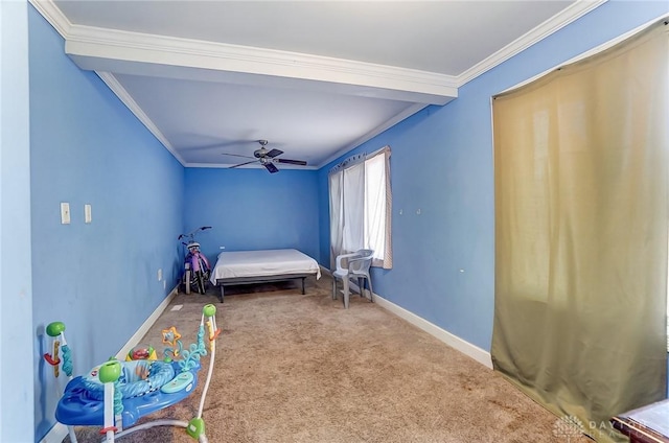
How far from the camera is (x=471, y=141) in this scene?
8.41 feet

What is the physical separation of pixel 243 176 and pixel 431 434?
233 inches

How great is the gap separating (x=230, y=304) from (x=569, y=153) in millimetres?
4073

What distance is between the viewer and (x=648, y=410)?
79 centimetres

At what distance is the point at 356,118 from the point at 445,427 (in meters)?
3.07

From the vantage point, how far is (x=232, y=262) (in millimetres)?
4793

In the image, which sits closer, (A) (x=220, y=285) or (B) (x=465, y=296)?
(B) (x=465, y=296)

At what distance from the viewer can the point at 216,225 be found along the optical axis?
6.52 meters

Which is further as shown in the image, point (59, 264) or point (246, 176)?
point (246, 176)

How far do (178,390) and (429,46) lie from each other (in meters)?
2.52

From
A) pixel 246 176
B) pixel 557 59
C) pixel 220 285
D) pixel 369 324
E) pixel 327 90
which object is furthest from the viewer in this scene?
pixel 246 176

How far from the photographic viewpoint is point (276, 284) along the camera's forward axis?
18.3 ft

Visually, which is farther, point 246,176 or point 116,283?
point 246,176

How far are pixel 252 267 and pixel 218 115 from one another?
2.16 metres

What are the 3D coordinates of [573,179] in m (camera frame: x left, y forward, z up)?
(-1.34, 1.75, 0.24)

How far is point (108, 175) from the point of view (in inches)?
95.1

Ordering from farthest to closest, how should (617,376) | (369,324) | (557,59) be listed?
(369,324), (557,59), (617,376)

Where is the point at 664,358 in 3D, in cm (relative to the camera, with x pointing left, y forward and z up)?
(-150, 143, -63)

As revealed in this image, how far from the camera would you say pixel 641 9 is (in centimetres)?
151

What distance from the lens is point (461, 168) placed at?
2.68m

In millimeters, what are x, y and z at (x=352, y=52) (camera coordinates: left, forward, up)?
(-129, 2209, 1190)

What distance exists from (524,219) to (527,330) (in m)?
0.74

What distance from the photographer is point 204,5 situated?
1.68 metres
